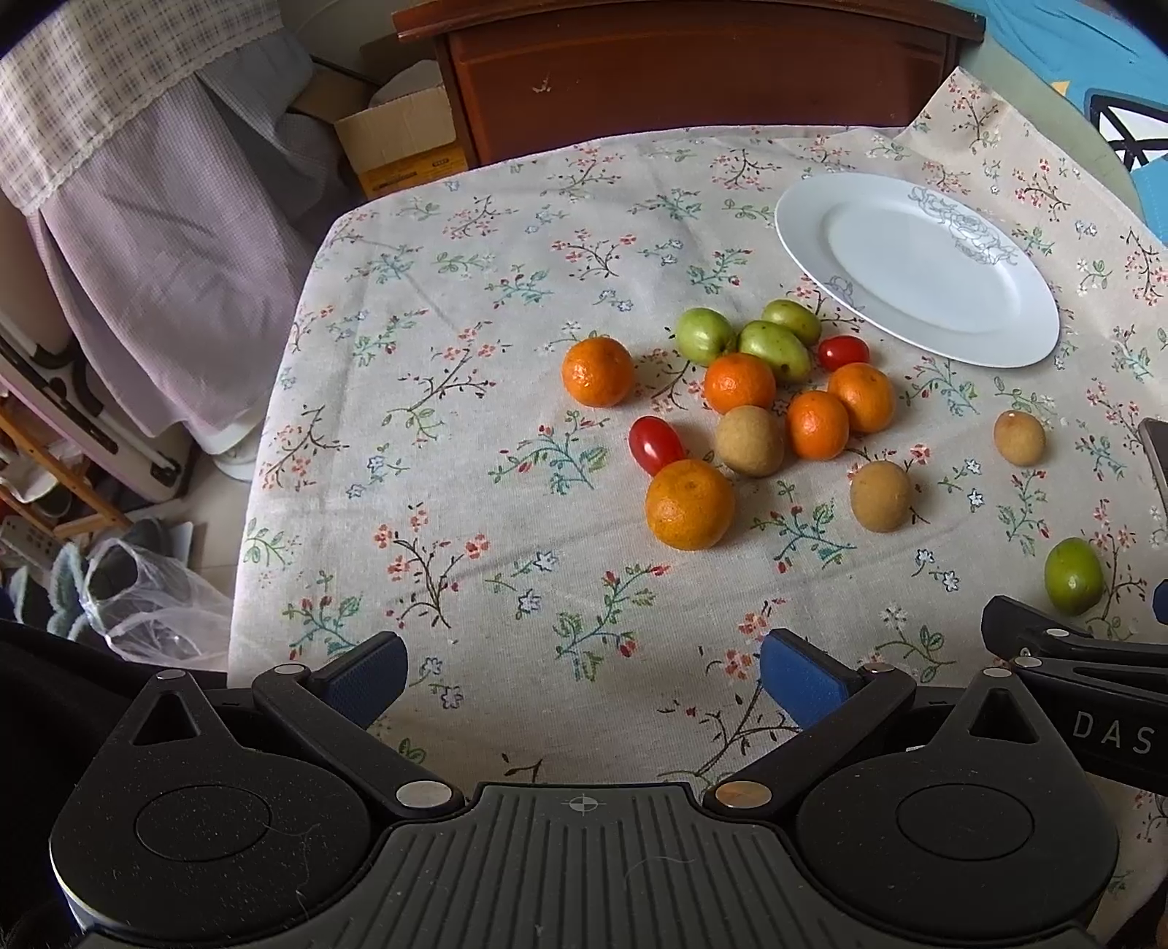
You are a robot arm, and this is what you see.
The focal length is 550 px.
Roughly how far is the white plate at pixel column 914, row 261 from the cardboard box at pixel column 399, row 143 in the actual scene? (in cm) ~49.4 centimeters
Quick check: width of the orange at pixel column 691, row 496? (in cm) ~3.3 centimeters
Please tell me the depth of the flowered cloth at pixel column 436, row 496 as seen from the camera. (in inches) ~9.4 inches
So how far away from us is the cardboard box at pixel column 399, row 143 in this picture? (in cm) ~45.4 centimeters
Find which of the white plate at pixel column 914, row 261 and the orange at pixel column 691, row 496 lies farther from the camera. the white plate
